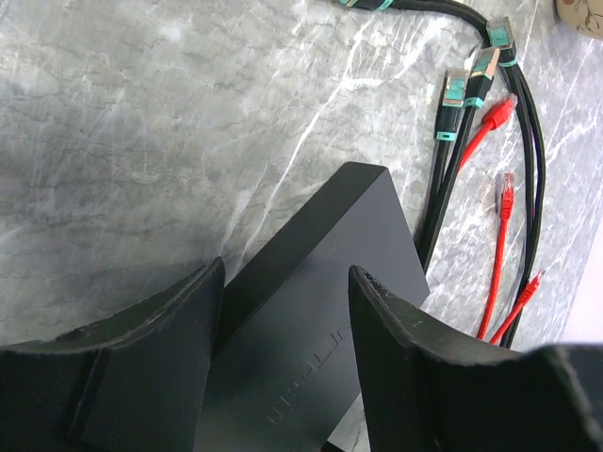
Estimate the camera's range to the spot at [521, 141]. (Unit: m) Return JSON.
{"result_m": 0.334}

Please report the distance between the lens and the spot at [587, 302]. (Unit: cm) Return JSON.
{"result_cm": 68.6}

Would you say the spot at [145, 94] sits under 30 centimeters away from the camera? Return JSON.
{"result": true}

